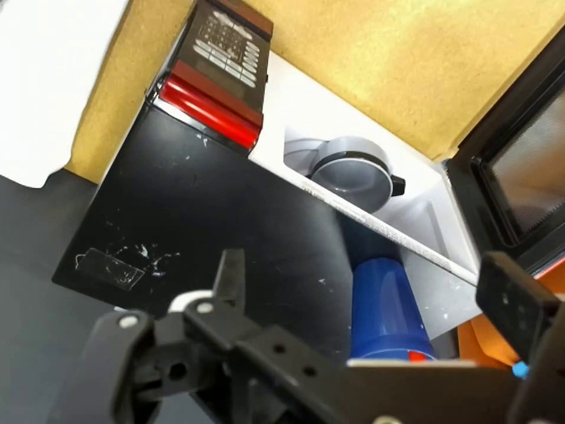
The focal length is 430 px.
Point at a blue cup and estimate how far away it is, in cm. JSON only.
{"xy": [389, 334], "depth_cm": 40.9}
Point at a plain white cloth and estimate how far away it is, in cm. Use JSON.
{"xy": [2, 72], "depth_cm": 64.1}
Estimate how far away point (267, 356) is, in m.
0.088
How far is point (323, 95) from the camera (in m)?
0.652
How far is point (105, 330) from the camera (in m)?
0.104
